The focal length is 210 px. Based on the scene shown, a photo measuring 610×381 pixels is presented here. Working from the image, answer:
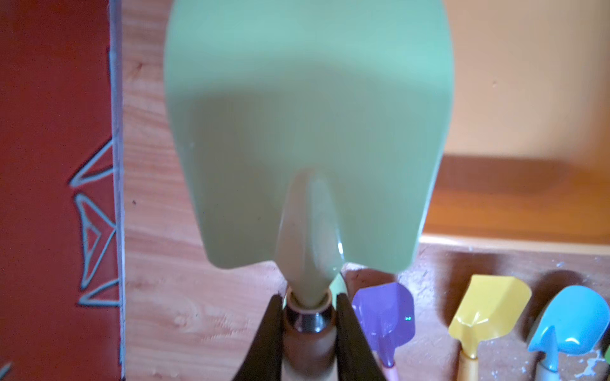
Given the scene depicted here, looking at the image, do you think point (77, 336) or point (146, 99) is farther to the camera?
point (77, 336)

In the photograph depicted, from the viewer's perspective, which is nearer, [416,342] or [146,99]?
[146,99]

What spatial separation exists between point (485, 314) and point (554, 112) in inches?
8.08

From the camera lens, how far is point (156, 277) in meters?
0.248

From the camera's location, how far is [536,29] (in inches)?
7.53

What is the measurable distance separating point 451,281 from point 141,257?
0.353 m

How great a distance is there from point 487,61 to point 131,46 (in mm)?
338

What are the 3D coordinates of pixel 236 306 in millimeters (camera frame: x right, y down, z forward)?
(-84, 134, 251)

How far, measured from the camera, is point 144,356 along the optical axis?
0.267 metres

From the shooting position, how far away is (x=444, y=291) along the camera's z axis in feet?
0.794

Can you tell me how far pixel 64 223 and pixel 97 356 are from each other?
167 millimetres

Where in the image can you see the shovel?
(307, 132)

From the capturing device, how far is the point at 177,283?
249mm

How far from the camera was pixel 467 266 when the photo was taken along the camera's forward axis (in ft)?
0.775

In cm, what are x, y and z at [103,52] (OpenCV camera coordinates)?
(-22.6, -13.6, 23.5)

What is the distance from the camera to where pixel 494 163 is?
214 mm

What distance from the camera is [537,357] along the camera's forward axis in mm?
253

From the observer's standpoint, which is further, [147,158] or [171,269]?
[171,269]
